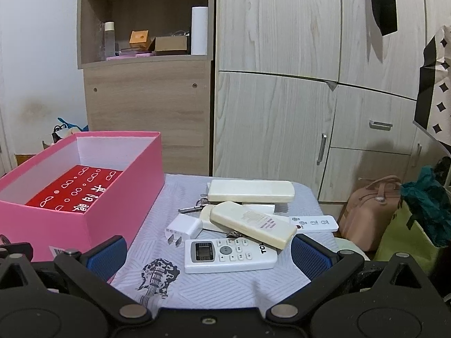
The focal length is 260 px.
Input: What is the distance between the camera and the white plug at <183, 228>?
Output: I'd estimate 35.6 cm.
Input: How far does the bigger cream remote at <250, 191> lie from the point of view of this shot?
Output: Maybe 40.4 cm.
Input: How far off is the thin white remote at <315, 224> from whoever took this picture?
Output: Maybe 38.7 cm.
